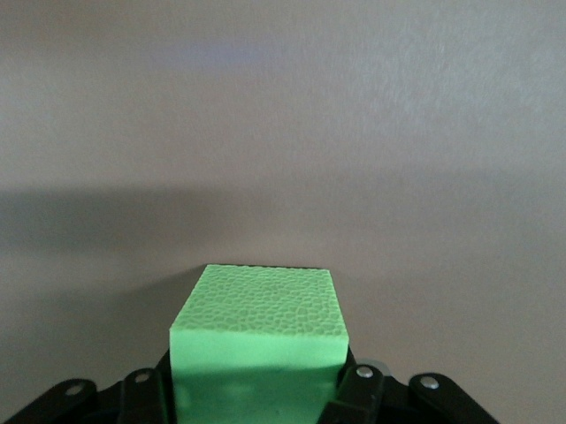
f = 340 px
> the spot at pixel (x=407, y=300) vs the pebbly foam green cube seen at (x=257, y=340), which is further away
the spot at pixel (x=407, y=300)
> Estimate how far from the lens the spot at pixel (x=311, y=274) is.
161 mm
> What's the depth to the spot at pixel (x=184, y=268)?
172 mm
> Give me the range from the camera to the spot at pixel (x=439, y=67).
159 mm
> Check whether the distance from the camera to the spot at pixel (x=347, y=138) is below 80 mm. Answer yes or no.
no
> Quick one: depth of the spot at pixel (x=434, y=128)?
165 mm
